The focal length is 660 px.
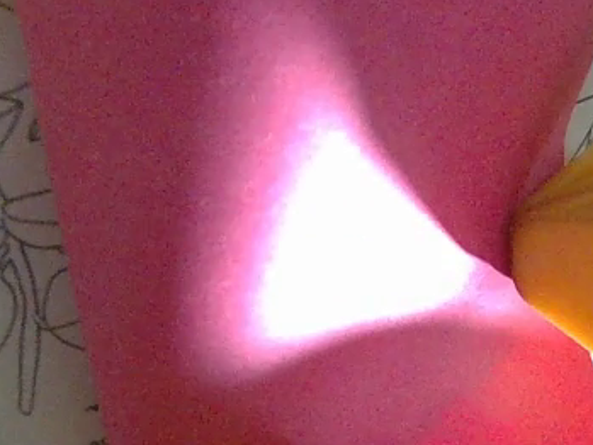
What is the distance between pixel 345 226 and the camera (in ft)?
0.28

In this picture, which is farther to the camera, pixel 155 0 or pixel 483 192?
pixel 483 192

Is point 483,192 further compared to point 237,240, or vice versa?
point 483,192

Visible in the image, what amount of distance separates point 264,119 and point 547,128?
0.195ft

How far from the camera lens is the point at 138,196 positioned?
0.07 m

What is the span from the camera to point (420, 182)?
94mm

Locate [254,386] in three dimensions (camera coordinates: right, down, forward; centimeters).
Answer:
(-0.5, 2.0, 8.1)

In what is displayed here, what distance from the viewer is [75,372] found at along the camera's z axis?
0.07 metres

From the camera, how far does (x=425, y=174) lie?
0.09m

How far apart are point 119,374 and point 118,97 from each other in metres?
0.03

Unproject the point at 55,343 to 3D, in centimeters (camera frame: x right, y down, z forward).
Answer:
(-2.4, 1.2, 6.7)

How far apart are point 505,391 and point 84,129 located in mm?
84

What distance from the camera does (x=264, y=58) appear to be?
0.246 ft

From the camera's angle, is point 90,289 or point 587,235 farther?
point 587,235

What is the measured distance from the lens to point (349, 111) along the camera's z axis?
0.275 feet

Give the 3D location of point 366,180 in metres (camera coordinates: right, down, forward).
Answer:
(0.009, -0.005, 0.088)

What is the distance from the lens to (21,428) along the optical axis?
6.5 centimetres

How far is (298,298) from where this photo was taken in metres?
0.08

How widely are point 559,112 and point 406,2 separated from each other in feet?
0.14

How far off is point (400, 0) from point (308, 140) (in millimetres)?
23

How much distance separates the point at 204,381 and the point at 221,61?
0.118 feet
